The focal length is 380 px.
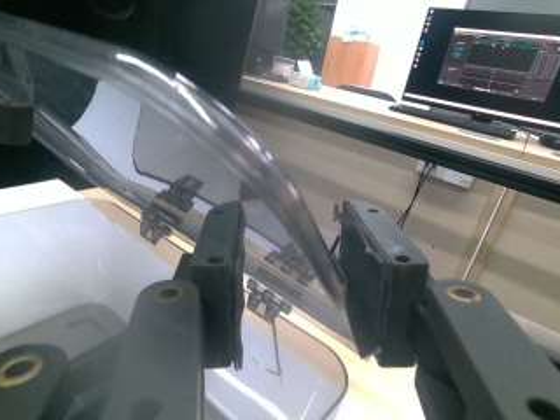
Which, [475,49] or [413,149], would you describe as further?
[475,49]

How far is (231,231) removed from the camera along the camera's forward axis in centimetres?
8.8

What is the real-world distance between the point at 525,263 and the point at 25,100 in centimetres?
137.2

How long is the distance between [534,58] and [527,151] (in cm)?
42.8

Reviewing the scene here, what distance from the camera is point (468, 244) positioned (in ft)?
4.203

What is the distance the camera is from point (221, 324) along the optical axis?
7.5 centimetres

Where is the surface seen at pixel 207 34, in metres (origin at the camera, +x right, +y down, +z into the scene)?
(-0.232, -0.559, 1.191)

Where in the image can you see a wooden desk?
[501,149]

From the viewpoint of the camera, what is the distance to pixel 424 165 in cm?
125.0

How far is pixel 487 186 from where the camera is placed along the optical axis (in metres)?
1.205

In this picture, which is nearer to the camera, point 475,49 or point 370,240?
point 370,240

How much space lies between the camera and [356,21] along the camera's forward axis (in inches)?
155.33

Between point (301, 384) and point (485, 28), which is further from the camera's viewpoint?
point (485, 28)

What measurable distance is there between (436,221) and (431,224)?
0.021 meters

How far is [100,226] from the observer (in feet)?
0.953

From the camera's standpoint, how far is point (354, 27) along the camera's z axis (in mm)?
3967

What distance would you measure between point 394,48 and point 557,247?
3165 millimetres

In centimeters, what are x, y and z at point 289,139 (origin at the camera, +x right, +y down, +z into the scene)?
(3.6, -28.6, 154.1)
